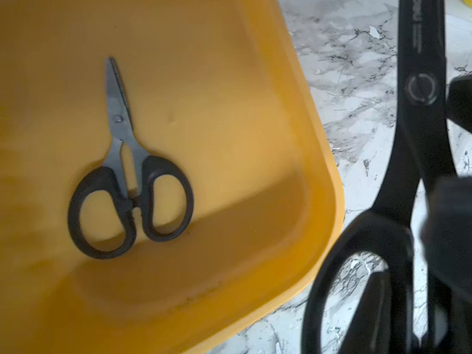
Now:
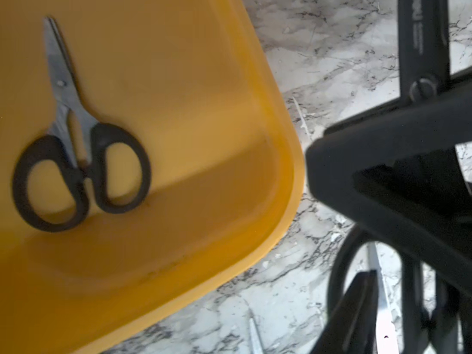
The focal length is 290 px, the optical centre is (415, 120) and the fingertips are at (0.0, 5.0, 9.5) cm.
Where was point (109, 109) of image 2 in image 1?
[159, 142]
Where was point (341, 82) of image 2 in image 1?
[363, 120]
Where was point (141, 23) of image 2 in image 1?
[190, 63]
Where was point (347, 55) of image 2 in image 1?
[369, 94]
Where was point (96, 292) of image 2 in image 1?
[137, 318]
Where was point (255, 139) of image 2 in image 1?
[288, 171]
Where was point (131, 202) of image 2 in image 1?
[175, 231]
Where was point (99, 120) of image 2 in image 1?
[150, 153]
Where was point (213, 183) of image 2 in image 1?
[249, 211]
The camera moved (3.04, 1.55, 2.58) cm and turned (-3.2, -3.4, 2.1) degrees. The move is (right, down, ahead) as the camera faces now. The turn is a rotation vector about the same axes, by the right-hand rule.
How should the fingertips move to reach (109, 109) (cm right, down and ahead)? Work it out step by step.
Same point in image 1: (159, 142)
Lens distortion: small
With the camera's turn undone = (159, 142) rotated by (3.2, 3.4, -2.1) degrees = (190, 134)
Disparity in x = 190 - 109 = 81 px
Pixels from centre = 190 - 415 = -225 px
Depth = (focal length * move right - pixels from centre * move ahead) / disparity = (290 * 3.04 - (-225) * 2.58) / 81 = (881.6 - (-580.5)) / 81 = 1462.1 / 81 = 18.1 cm
Right of the camera = (x - centre x) * depth / focal length = (109 - 415) * 18.1 / 290 = -19.1 cm
Down from the camera = (y - centre y) * depth / focal length = (109 - 120) * 18.1 / 290 = -0.7 cm
Offset = (right, down, depth) - fingertips = (-19.1, -0.7, 18.1) - (0.0, 5.0, 9.5) = (-19.1, -5.7, 8.6) cm
Between the fingers? no
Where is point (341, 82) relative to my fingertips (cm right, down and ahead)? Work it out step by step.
Same point in image 1: (363, 120)
Lens distortion: small
With the camera's turn undone = (363, 120) rotated by (3.2, 3.4, -2.1) degrees = (380, 105)
Disparity in x = 380 - 341 = 39 px
Pixels from centre = 380 - 415 = -35 px
Depth = (focal length * move right - pixels from centre * move ahead) / disparity = (290 * 3.04 - (-35) * 2.58) / 39 = (881.6 - (-90.3)) / 39 = 971.9 / 39 = 24.9 cm
Right of the camera ≈ -6.4 cm
Down from the camera ≈ -3.0 cm
Offset = (right, down, depth) - fingertips = (-6.4, -3.0, 24.9) - (0.0, 5.0, 9.5) = (-6.4, -8.0, 15.4) cm
Between the fingers? no
